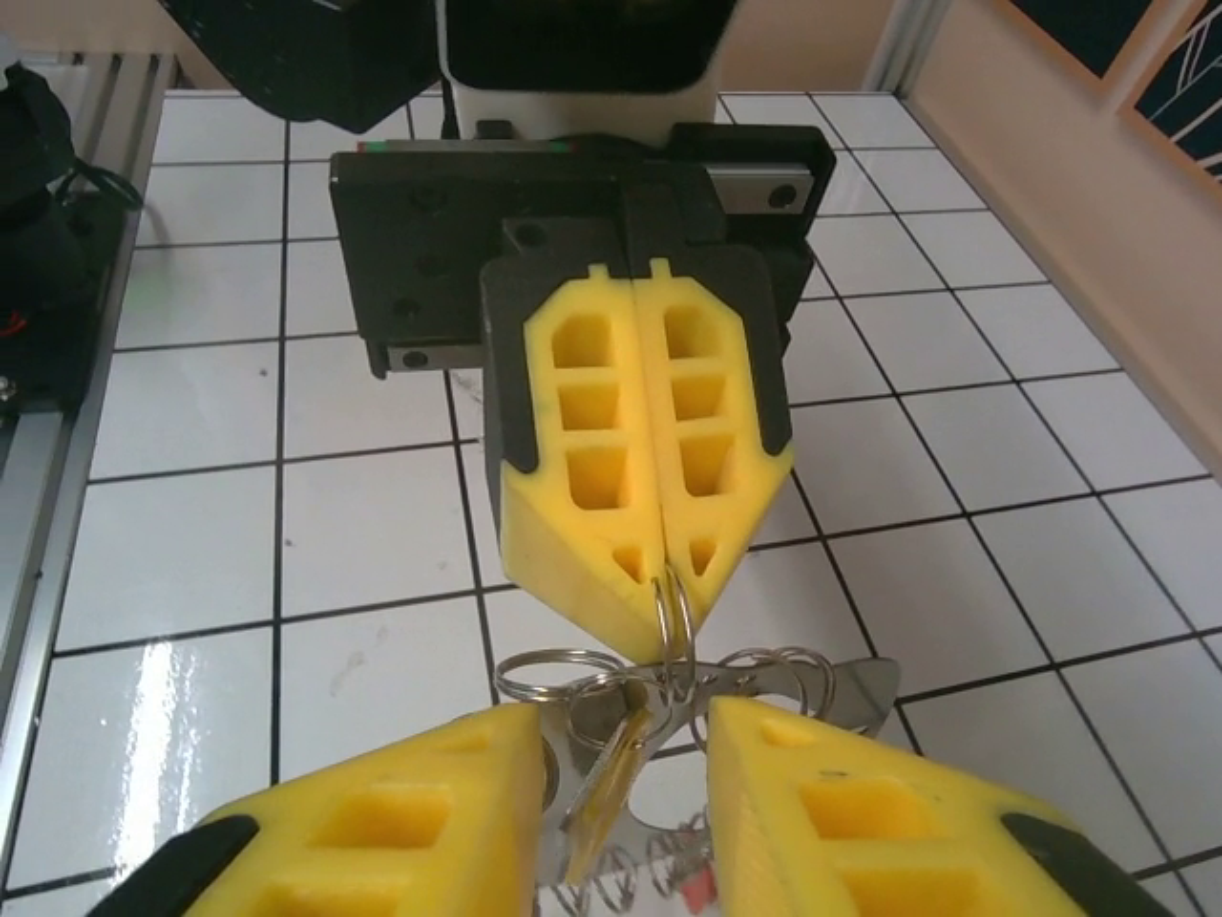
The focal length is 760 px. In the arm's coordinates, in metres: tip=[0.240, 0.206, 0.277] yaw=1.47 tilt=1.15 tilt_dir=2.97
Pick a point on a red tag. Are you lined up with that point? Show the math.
Red tag: at (694, 887)
Where the gripper would land, going straight down: (590, 819)
Offset right in the picture ~ 0.073 m
Offset up in the picture ~ 0.028 m, after correcting for the viewing angle (in raw pixels, the point is below the landing spot)
Picture right, in the arm's axes = (cos(yaw), sin(yaw)) = (cos(1.47), sin(1.47)) = (0.101, 0.995)
Picture up, in the arm's axes = (-sin(yaw), cos(yaw)) = (-0.995, 0.101)
Move = offset right * picture right + offset up * picture up = 0.073 * (0.101, 0.995) + 0.028 * (-0.995, 0.101) = (-0.020, 0.075) m
New position = tip + move = (0.240, 0.206) + (-0.020, 0.075) = (0.220, 0.281) m
Distance to move = sqrt((-0.020)**2 + 0.075**2) = 0.078 m
Lined up (within 0.02 m)? 0.078 >= 0.02, so no
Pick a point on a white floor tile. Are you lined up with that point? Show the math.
White floor tile: at (155, 734)
Where the gripper would land, going straight down: (590, 819)
Offset right in the picture ~ -0.167 m
Offset up in the picture ~ 0.086 m
Picture right, in the arm's axes = (cos(yaw), sin(yaw)) = (cos(1.47), sin(1.47)) = (0.101, 0.995)
Picture up, in the arm's axes = (-sin(yaw), cos(yaw)) = (-0.995, 0.101)
Move = offset right * picture right + offset up * picture up = -0.167 * (0.101, 0.995) + 0.086 * (-0.995, 0.101) = (-0.102, -0.157) m
New position = tip + move = (0.240, 0.206) + (-0.102, -0.157) = (0.138, 0.049) m
Distance to move = sqrt((-0.102)**2 + (-0.157)**2) = 0.187 m
Lined up (within 0.02 m)? 0.187 >= 0.02, so no
